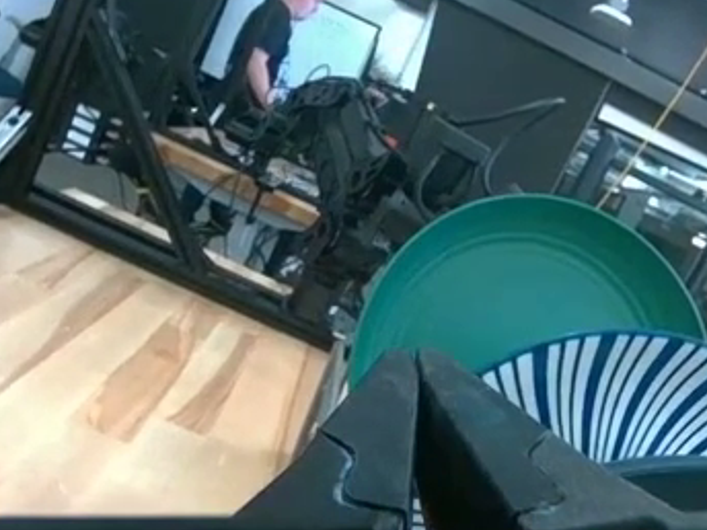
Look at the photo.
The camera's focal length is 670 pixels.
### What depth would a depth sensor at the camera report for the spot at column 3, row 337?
48.5 cm

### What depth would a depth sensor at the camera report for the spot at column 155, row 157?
74.1 cm

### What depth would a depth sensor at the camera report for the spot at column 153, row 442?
44.5 cm

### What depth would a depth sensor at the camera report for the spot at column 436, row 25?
395.0 cm

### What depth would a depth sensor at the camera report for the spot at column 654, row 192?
406.4 cm

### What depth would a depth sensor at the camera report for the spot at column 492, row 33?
395.7 cm

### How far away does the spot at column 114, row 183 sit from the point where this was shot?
85.8 cm

